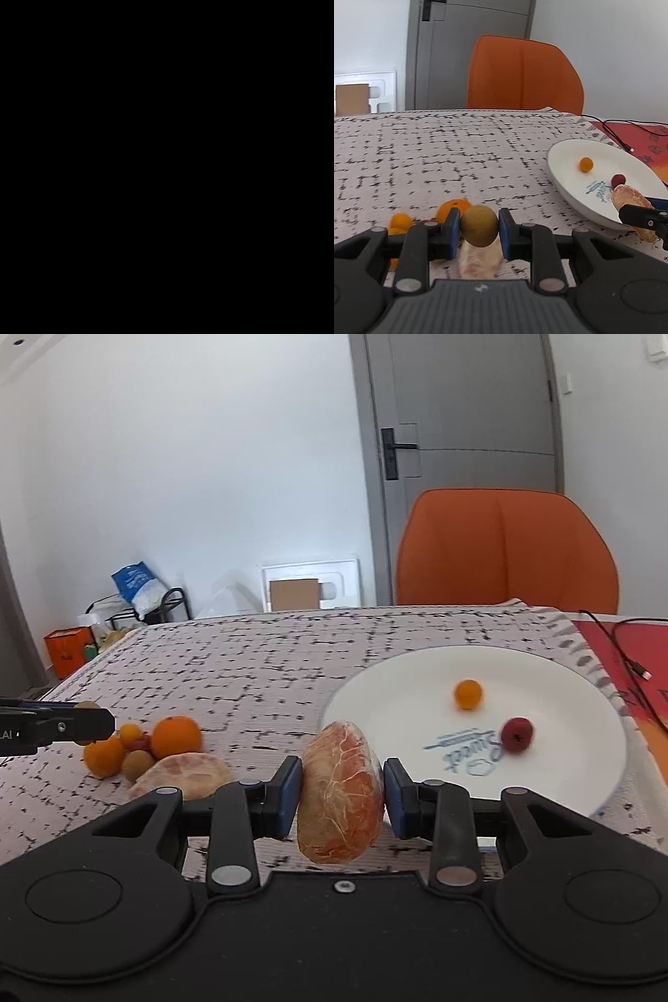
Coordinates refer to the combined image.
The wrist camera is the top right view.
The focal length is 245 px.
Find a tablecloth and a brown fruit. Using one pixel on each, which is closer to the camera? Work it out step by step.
Tablecloth: at (418, 160), depth ≈ 34.7 cm
Brown fruit: at (479, 224), depth ≈ 12.9 cm
Compare the depths: 12.9 < 34.7
Closer: brown fruit
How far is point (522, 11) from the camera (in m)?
1.56
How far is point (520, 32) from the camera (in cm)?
164.6
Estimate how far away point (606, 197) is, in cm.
32.4
